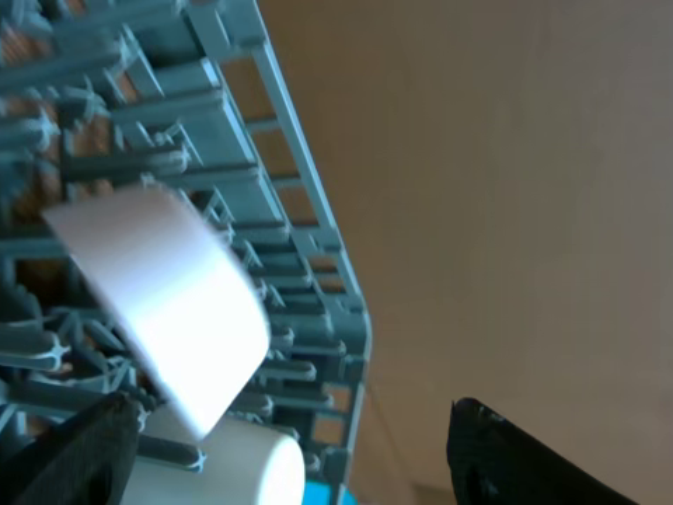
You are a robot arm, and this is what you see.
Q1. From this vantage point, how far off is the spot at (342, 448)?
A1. The camera is 41.5 cm from the spot at (342, 448).

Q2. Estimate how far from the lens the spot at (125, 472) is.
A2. Close to 8.6 cm.

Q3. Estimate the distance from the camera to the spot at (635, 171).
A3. It's roughly 39.3 cm from the lens.

